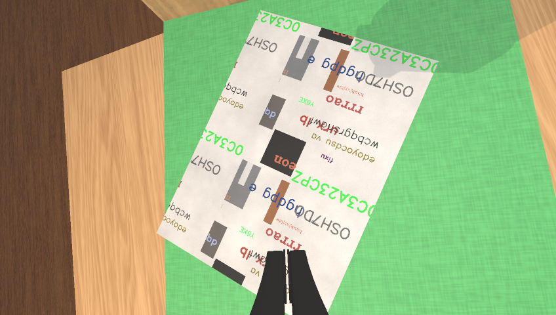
<question>How far away does pixel x=141, y=182 sit from the point where this was shot? Roughly is fine.</question>
<answer>0.34 m</answer>
<question>If you stretched a string from pixel x=408, y=205 straight to pixel x=227, y=52, how long would it be? Roughly is fine.</question>
<answer>0.27 m</answer>
<question>Q: distance between pixel x=141, y=182 and pixel x=296, y=17? Roughly is fine.</question>
<answer>0.28 m</answer>
<question>What's the distance from my viewpoint to pixel x=89, y=33? Roughly is fine.</question>
<answer>1.21 m</answer>
<question>Estimate how far pixel x=89, y=33 lies from pixel x=97, y=155 in the physical scene. Roughly is fine.</question>
<answer>1.18 m</answer>
<question>Out of pixel x=408, y=205 and pixel x=97, y=155, which one is the farther away?</question>
<answer>pixel x=97, y=155</answer>
<question>Depth estimate for pixel x=296, y=17, please. Roughly is fine.</question>
<answer>0.32 m</answer>
<question>What's the depth of pixel x=221, y=10 in this frame? Roughly is fine.</question>
<answer>0.35 m</answer>
